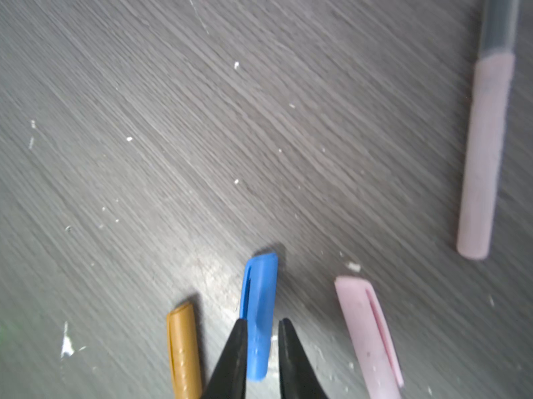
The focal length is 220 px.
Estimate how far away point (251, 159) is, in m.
0.119
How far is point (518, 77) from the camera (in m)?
0.100
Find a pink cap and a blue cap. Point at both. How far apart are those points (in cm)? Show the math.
Pink cap: at (370, 335), depth ≈ 10.2 cm
Blue cap: at (262, 268), depth ≈ 10.9 cm
Offset in the image plane ≈ 5.7 cm
Depth offset = 10.9 − 10.2 = 0.7 cm
Straight-line distance = √(offset in the image plane² + depth offset²) = √(5.7² + 0.7²) = 5.7 cm
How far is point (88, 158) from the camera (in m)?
0.135
